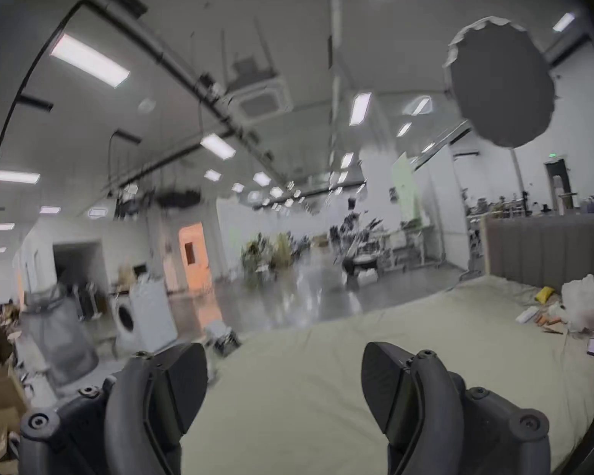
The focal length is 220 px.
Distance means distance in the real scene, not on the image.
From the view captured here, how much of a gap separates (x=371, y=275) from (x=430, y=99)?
7.06 meters

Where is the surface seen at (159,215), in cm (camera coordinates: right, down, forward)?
(-502.0, -86.4, 687.3)

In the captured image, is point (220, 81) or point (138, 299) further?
point (220, 81)

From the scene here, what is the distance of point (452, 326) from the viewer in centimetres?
72.8

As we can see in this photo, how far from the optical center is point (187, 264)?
698.3 cm

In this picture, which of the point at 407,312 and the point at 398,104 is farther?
the point at 398,104

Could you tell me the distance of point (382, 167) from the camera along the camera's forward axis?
19.498ft

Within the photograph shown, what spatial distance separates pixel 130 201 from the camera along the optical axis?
19.709 feet

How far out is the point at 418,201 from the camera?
3684 millimetres

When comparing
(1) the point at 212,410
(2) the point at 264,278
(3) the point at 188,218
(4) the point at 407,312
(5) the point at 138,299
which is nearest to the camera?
(1) the point at 212,410

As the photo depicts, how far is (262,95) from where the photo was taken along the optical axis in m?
2.93

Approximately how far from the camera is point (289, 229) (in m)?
7.76

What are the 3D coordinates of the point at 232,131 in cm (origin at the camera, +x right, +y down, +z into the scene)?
(-145.8, -245.4, 447.5)

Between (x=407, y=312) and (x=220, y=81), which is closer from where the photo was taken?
(x=407, y=312)

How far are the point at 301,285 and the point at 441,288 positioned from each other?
113.68 inches

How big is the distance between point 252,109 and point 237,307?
3593 millimetres

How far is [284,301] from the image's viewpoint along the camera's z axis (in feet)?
11.99

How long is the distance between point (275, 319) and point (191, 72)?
18.125 feet

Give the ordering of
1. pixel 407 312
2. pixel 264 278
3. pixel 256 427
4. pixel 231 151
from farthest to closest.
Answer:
pixel 264 278 → pixel 231 151 → pixel 407 312 → pixel 256 427

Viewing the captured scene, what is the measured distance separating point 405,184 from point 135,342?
5.24 meters

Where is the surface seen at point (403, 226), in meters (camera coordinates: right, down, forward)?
(2.017, -0.228, 3.799)

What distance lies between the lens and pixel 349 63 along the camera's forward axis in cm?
443.6

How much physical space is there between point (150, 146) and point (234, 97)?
16.610ft
